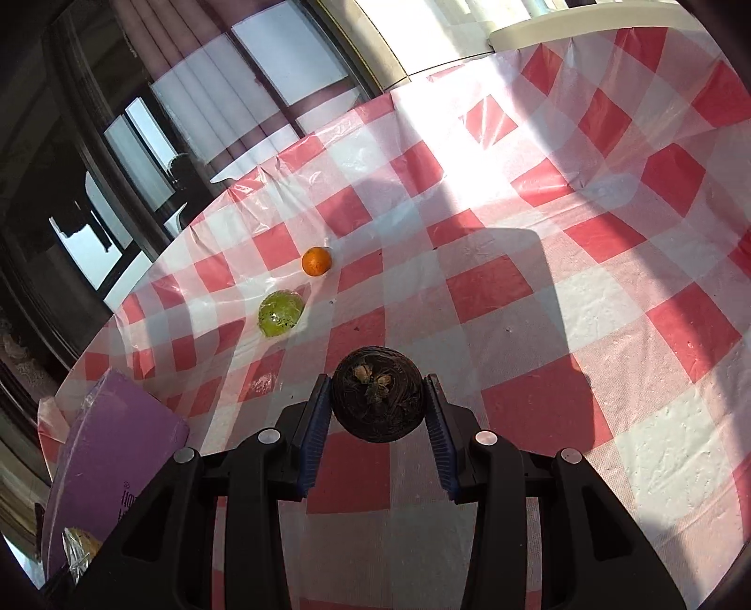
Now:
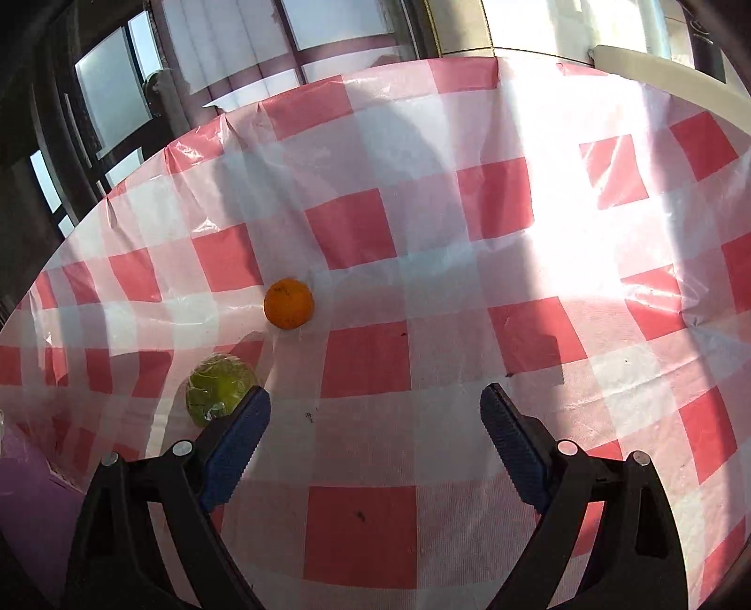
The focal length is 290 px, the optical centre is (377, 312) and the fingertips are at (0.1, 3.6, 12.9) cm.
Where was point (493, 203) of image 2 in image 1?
[416, 172]
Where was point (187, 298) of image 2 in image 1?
[252, 279]
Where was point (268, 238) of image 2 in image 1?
[298, 227]
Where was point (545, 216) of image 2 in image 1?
[451, 167]
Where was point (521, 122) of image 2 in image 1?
[413, 122]
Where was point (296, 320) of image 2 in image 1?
[323, 269]
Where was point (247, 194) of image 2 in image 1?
[282, 205]
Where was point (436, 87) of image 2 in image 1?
[363, 121]
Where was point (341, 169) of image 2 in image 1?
[329, 180]
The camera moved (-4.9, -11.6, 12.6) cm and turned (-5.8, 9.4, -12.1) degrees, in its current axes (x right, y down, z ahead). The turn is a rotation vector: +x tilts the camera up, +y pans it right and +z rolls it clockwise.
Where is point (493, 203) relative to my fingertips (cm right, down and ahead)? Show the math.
Same point in image 1: (416, 172)
Lens distortion: large, but it has little effect on this depth
Without the rotation = (416, 172) rotated by (5.8, -9.4, 12.1) degrees = (402, 144)
Shift in x = 402 − 493 = -91 px
Pixels from centre = 402 − 377 = 25 px
Depth = (focal length × move right − pixels from centre × move ahead) / shift = (290 × (-4.9) − 25 × 12.6) / (-91) = (-1421 − 315) / (-91) = -1736 / (-91) = 19.1 cm
Right of the camera ≈ 8.5 cm
Down from the camera ≈ -8.0 cm
Offset = (right, down, depth) − fingertips = (8.5, -8.0, 19.1) − (0.1, 3.6, 12.9) = (8.4, -11.6, 6.2) cm
Is that point where the fingertips would close? no
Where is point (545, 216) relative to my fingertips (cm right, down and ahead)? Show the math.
Same point in image 1: (451, 167)
Lens distortion: too large to triangulate
Estimated depth ≈ 18.1 cm
Right of the camera ≈ 12.5 cm
Down from the camera ≈ -7.1 cm
Offset = (right, down, depth) − fingertips = (12.5, -7.1, 18.1) − (0.1, 3.6, 12.9) = (12.4, -10.7, 5.2) cm
Is that point where the fingertips would close? no
